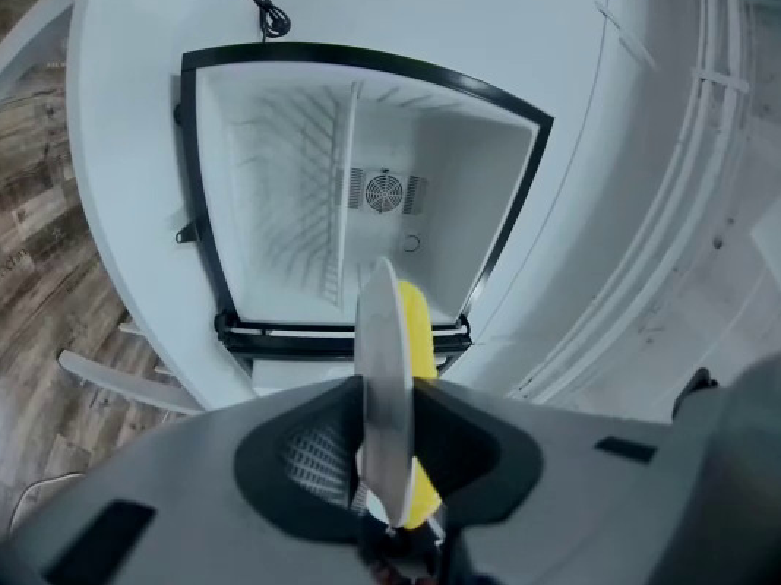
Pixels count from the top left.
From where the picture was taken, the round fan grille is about forty-five centimetres away.
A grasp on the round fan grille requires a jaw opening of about eight centimetres.
